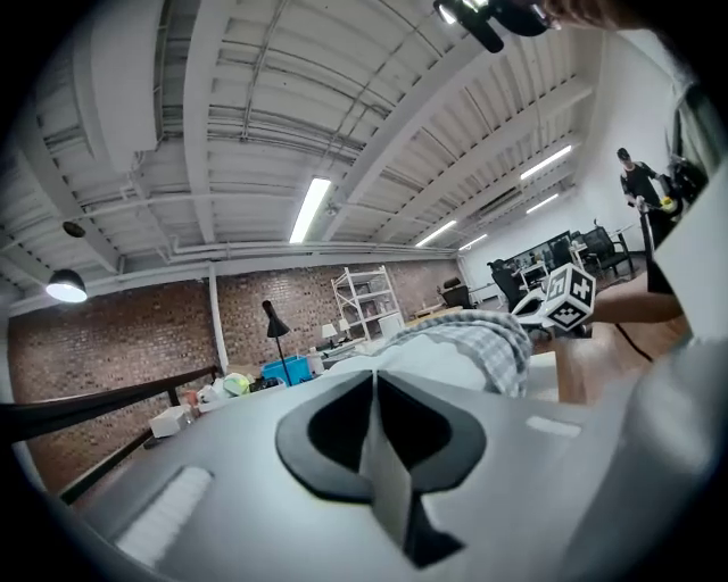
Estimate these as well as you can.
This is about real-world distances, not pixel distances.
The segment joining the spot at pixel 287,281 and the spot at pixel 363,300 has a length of 5.0 ft.
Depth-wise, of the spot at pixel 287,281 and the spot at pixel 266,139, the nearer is the spot at pixel 266,139.
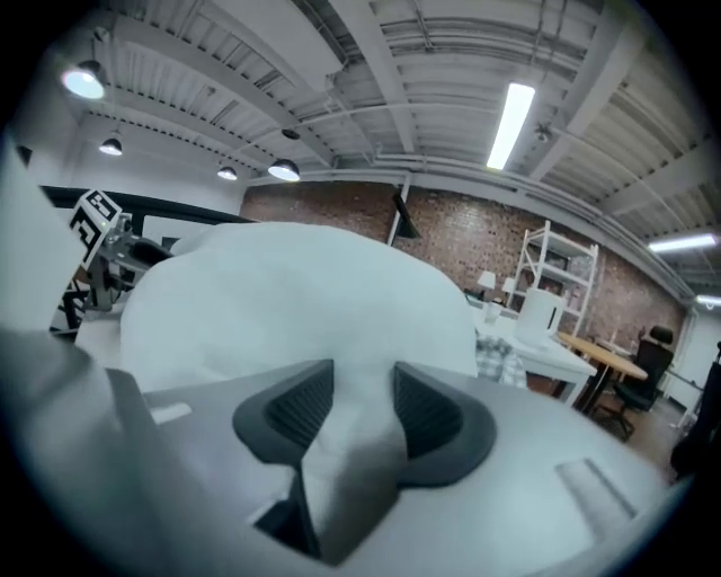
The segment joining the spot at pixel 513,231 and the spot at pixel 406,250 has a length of 5.9 ft.
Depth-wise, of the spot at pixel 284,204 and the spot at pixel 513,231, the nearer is the spot at pixel 513,231.
